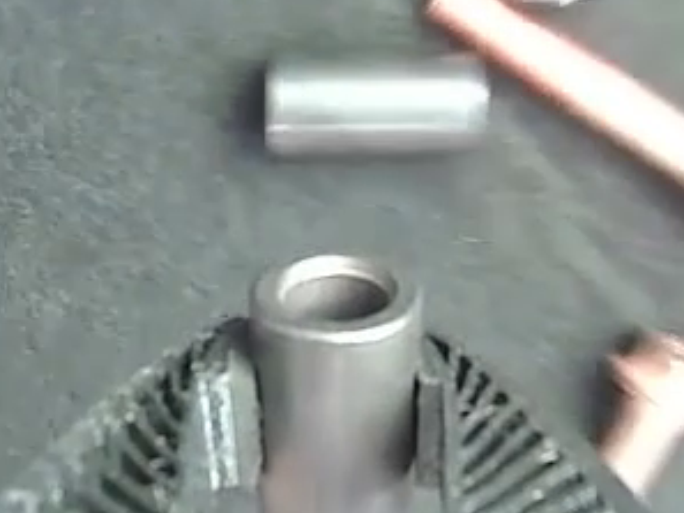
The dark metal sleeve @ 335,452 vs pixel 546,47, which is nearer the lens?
The dark metal sleeve @ 335,452.

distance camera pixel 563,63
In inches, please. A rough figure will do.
About 7 inches.

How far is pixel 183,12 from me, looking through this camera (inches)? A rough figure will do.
About 7 inches.

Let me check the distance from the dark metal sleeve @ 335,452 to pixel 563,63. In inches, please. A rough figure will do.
About 4 inches.

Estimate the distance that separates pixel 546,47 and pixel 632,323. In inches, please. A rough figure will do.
About 2 inches.

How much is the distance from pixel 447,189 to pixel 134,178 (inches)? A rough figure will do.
About 2 inches.

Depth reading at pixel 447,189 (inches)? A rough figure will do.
About 8 inches.

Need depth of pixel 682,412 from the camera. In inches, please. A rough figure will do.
About 8 inches.

